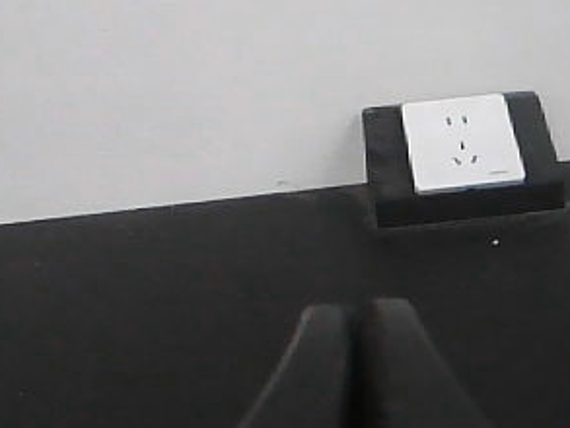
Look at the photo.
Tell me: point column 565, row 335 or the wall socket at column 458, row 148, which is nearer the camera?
Point column 565, row 335.
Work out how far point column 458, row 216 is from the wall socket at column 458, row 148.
Roughly 5.5 cm.
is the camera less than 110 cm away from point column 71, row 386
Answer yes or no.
Yes.
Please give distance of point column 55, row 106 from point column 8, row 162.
Roughly 6.4 cm.
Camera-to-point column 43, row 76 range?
Roughly 76.9 cm.
